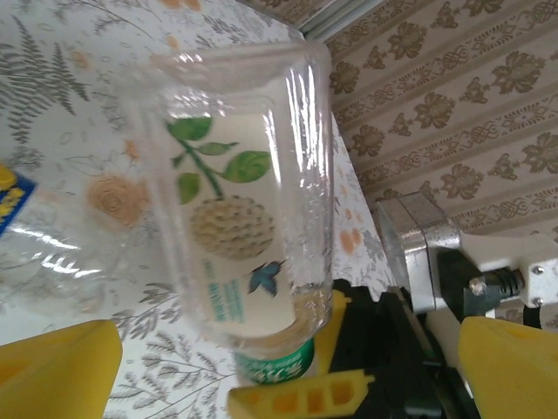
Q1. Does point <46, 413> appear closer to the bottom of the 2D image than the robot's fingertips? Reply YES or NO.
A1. YES

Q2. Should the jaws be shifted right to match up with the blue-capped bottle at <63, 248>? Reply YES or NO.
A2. NO

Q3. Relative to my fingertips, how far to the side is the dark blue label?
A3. 131 mm to the left

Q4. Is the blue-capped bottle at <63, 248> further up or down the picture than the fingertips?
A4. up

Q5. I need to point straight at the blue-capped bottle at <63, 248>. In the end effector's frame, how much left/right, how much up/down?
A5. 147 mm to the left, then 48 mm down

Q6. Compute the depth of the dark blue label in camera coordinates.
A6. ~161 mm

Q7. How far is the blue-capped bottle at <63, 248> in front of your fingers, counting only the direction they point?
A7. ~119 mm

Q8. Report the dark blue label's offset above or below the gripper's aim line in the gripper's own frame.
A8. 5 mm up

